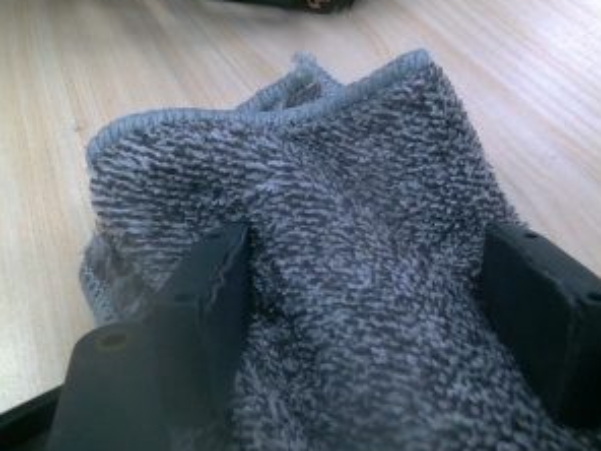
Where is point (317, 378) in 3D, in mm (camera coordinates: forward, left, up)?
(81, -3, -28)

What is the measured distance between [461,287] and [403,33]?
0.417 ft

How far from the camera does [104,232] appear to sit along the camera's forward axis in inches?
3.78

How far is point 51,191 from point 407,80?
0.12 m

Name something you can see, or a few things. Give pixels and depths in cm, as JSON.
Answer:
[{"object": "grey towel", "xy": [356, 189], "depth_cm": 10.1}]

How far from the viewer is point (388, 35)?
18.1 centimetres

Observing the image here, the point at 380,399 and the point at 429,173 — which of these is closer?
the point at 380,399

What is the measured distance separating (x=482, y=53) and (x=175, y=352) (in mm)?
161

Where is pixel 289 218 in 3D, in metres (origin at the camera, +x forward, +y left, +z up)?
(0.094, 0.002, 0.001)

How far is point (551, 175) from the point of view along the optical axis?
0.13 meters

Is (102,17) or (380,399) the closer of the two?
(380,399)

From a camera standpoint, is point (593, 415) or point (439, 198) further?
point (439, 198)

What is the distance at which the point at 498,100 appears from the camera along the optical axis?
15.3cm

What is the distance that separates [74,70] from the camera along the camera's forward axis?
186 mm

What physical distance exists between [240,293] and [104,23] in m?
0.18

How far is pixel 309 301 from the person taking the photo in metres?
0.09

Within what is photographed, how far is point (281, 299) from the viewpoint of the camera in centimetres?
8.8

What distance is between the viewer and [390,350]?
0.258 ft
